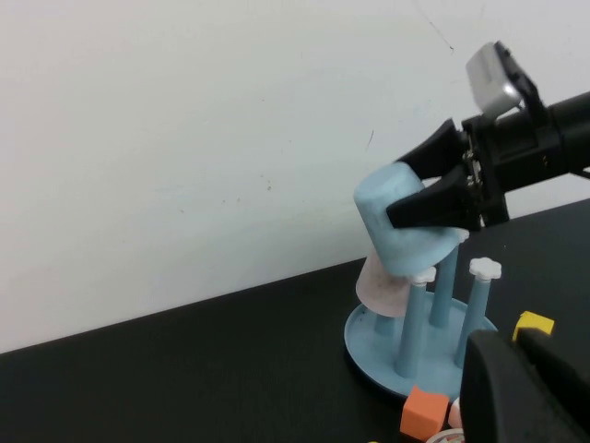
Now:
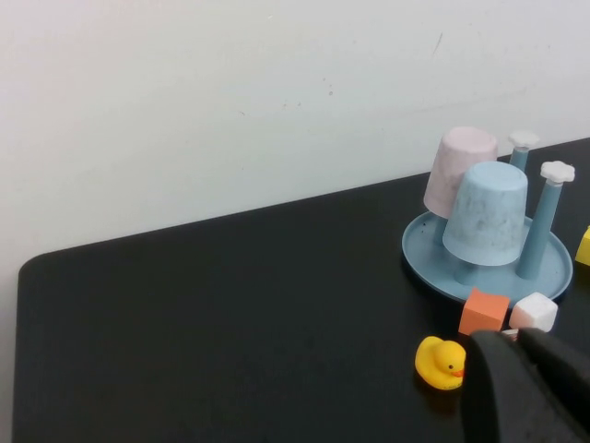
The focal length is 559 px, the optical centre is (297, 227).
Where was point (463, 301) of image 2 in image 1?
[403, 397]
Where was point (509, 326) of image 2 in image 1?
[448, 425]
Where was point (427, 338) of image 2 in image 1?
[369, 442]
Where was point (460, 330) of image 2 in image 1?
[401, 430]
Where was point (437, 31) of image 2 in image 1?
[369, 127]
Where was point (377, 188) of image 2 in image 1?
[320, 275]
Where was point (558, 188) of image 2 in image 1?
[486, 284]
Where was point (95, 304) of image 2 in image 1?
[25, 421]
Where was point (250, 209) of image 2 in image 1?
[192, 302]
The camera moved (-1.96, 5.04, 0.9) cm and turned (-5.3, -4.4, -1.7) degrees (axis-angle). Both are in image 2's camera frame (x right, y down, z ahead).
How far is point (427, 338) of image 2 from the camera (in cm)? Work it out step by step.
Same point in image 1: (369, 442)
Lens distortion: small
Without the rotation = (369, 442) rotated by (5.3, 4.4, 1.7) degrees = (405, 389)
Shift in y = 389 - 338 = 51 px
Pixels from centre = 389 - 227 = 162 px
Depth = (focal length · move down - pixels from centre · move ahead) / shift = (559 · 5.04 - 162 · 0.9) / 51 = (2817.36 - 145.8) / 51 = 2671.56 / 51 = 52.4 cm
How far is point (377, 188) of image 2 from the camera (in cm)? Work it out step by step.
Same point in image 1: (320, 275)
Lens distortion: small
Without the rotation = (320, 275) rotated by (5.3, 4.4, 1.7) degrees = (362, 225)
Shift in y = 225 - 188 = 37 px
Pixels from centre = 225 - 227 = -2 px
Depth = (focal length · move down - pixels from centre · move ahead) / shift = (559 · 5.04 - (-2) · 0.9) / 37 = (2817.36 - (-1.8)) / 37 = 2819.16 / 37 = 76.2 cm
